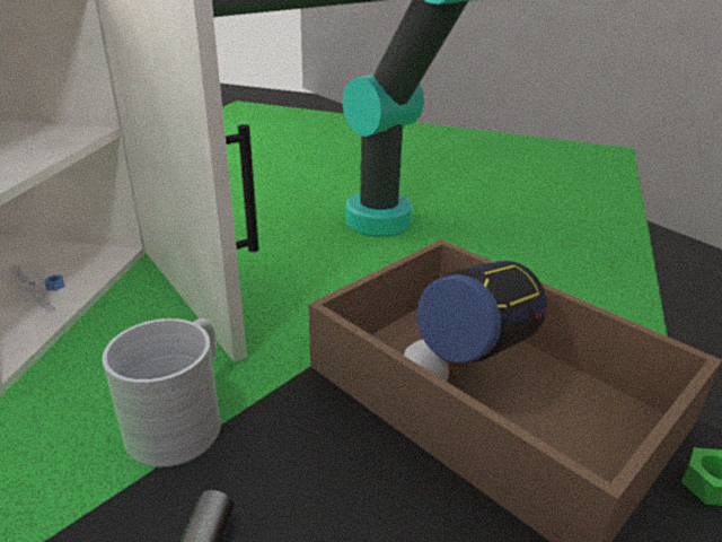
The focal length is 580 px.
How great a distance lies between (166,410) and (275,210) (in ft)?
1.67

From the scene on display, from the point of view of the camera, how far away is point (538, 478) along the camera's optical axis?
15.91 inches

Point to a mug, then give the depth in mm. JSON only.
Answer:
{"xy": [169, 403], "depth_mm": 438}

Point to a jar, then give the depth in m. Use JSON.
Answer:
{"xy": [481, 311], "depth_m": 0.453}

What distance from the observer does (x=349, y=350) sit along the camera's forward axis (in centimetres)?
52.1

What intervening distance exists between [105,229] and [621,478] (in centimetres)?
66.6

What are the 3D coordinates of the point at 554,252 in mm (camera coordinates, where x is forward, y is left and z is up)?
(807, -271, 26)

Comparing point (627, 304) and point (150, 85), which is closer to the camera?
point (150, 85)

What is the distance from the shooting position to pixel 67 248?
0.76 metres

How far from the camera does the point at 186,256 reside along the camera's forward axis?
24.25 inches

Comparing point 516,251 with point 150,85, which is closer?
point 150,85

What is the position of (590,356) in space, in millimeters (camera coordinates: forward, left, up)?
(565, -225, -84)

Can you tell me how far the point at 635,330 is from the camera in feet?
1.71

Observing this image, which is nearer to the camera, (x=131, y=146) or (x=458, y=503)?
(x=458, y=503)

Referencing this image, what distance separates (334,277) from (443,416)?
0.32 meters

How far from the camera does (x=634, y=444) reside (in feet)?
1.63

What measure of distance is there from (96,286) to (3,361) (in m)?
0.15

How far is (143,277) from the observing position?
2.379 ft

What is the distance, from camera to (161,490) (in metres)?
0.45
